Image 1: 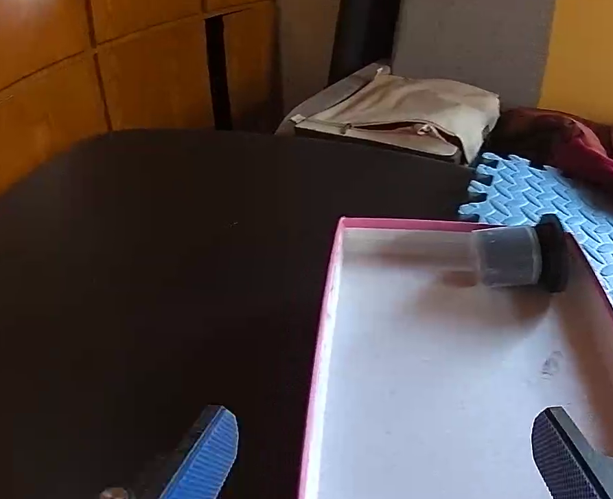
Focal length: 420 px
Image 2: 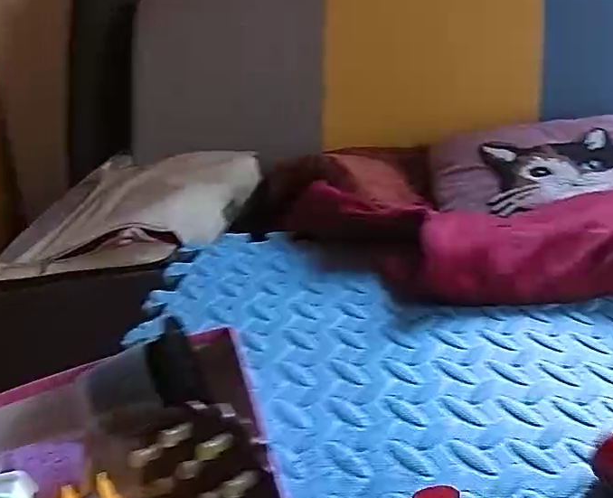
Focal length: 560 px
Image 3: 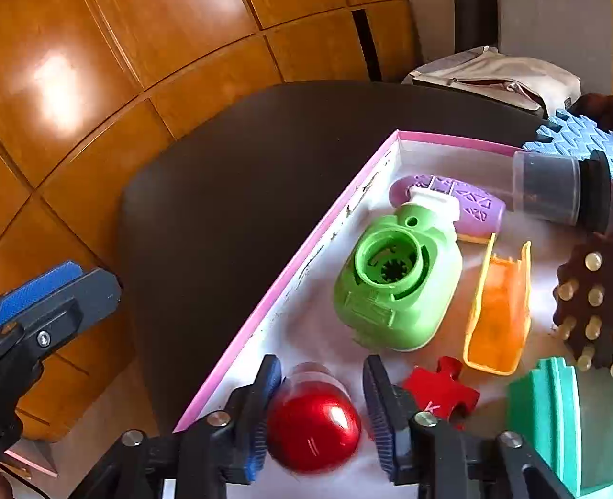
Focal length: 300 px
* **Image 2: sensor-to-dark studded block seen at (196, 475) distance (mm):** 202
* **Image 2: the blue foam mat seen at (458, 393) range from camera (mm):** 295
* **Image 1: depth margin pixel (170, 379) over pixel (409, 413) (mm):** 54
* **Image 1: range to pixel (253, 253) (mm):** 371
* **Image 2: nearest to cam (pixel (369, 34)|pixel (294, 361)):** pixel (294, 361)
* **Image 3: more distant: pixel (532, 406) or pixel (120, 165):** pixel (120, 165)
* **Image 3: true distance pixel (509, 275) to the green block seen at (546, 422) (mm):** 78
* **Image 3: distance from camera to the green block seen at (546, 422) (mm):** 59
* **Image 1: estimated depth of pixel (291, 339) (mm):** 285
